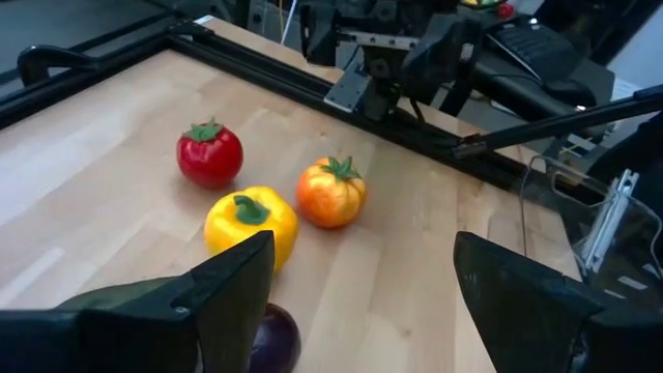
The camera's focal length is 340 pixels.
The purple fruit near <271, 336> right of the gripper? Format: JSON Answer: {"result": false}
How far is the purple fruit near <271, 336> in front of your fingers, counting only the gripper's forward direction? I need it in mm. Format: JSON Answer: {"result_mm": 89}
